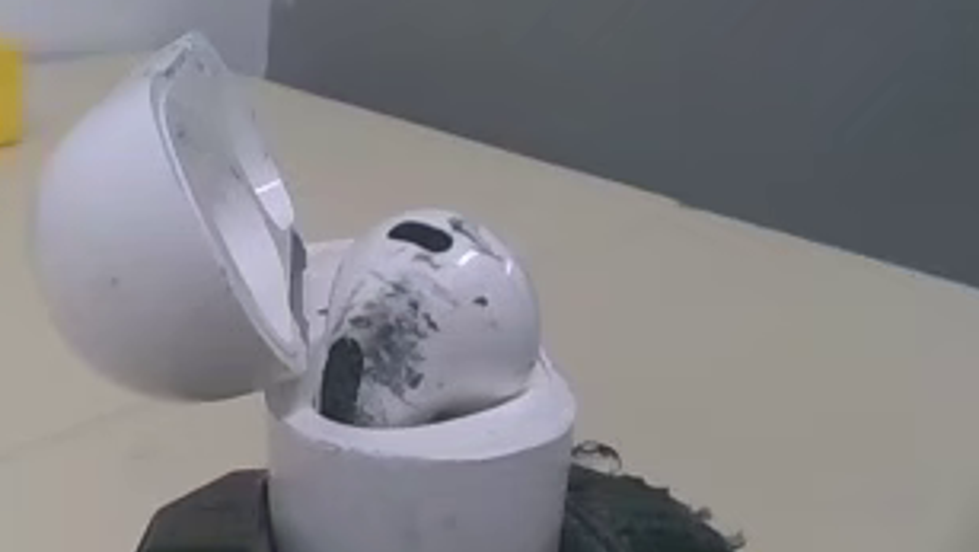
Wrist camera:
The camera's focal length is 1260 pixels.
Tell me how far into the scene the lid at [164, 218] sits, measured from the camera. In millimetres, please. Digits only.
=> 72
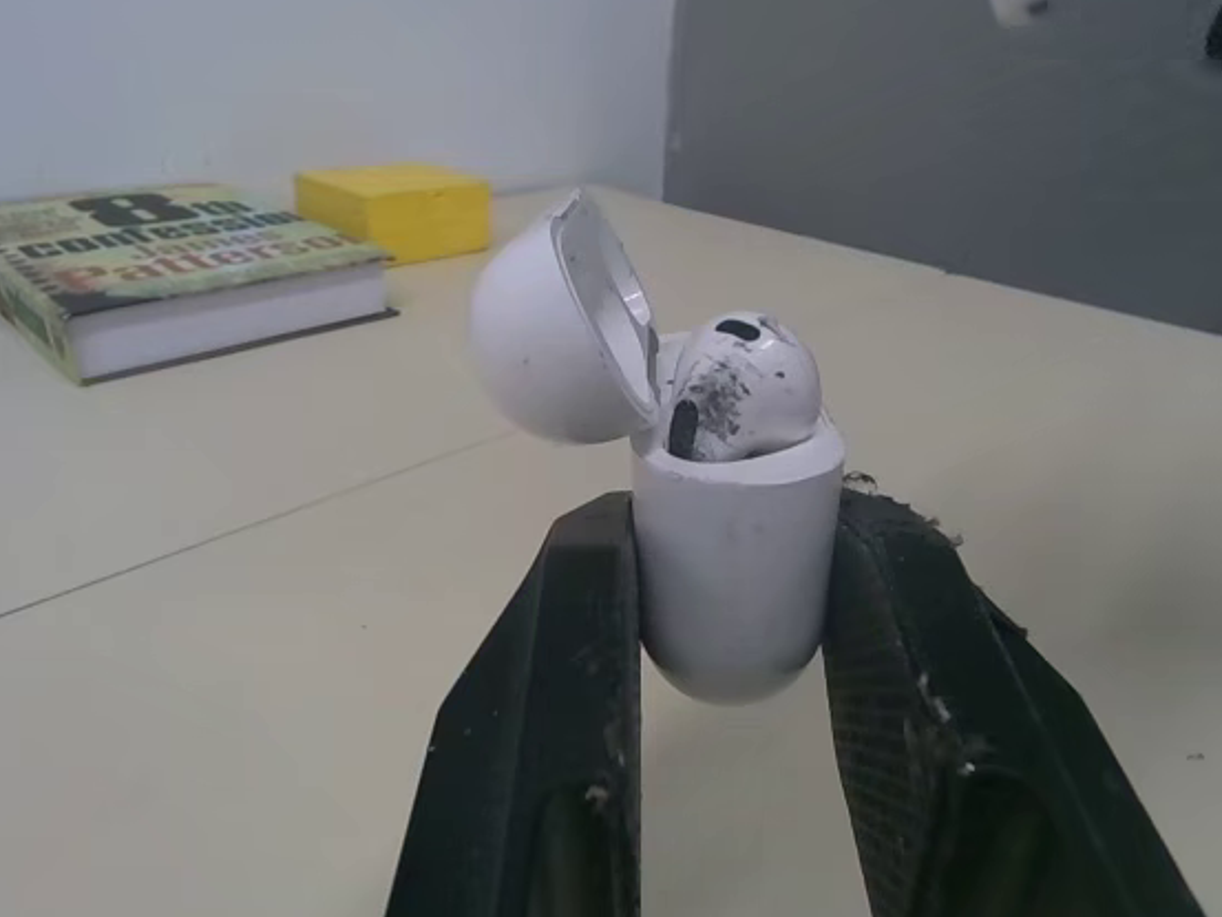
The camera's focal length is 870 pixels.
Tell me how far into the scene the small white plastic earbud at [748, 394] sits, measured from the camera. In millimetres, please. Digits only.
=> 76
